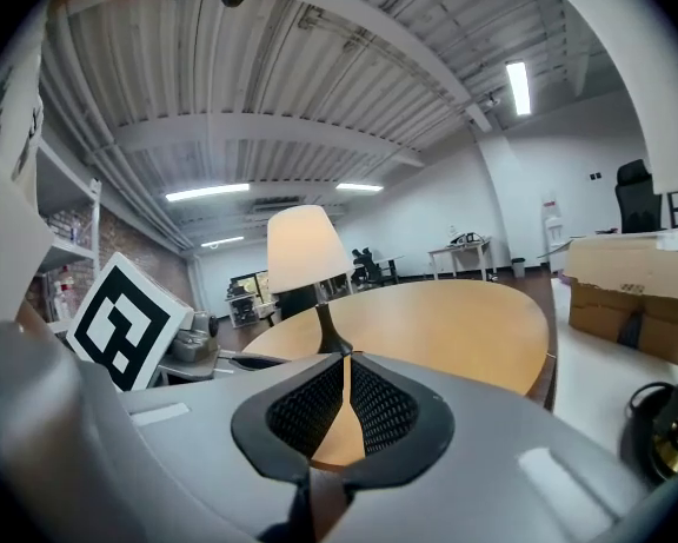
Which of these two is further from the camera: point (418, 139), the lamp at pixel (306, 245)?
Point (418, 139) is further.

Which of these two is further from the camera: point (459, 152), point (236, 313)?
Point (236, 313) is further.

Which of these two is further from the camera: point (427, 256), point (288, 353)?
Point (427, 256) is further.

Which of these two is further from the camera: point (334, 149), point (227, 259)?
Point (227, 259) is further.

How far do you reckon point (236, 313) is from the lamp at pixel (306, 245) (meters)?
It's about 5.07 meters.

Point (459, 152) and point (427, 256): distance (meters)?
It's about 2.45 meters.

